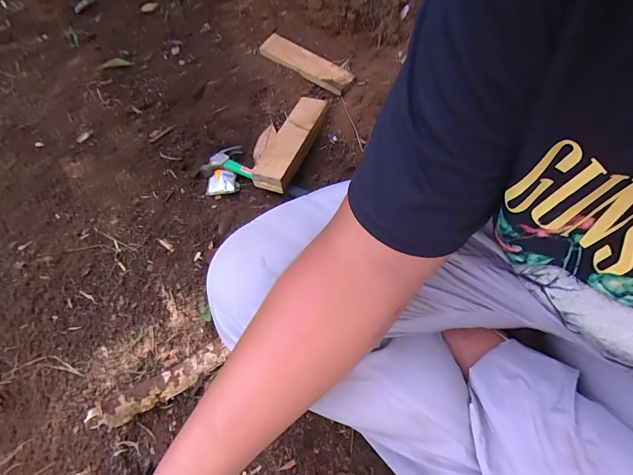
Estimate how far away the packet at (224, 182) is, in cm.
72.0
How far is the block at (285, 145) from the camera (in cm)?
72.3
